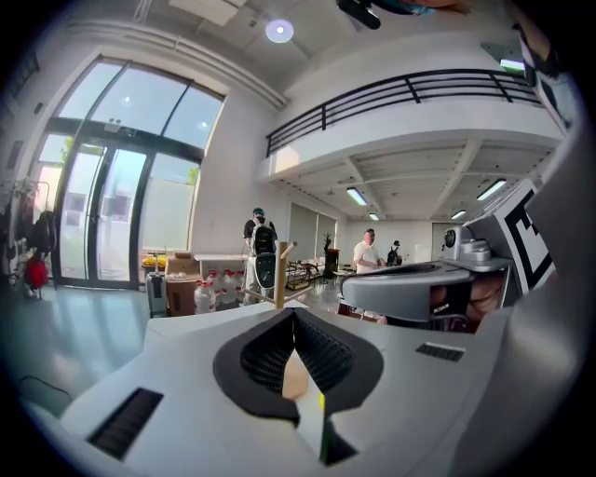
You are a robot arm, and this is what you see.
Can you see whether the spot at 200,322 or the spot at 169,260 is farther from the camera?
The spot at 169,260.

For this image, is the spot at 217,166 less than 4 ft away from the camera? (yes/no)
No.

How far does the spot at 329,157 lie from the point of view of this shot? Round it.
6 ft.

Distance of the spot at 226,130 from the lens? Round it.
8 ft.

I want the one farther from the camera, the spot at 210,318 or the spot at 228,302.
The spot at 228,302.

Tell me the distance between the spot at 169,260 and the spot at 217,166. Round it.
6 ft.

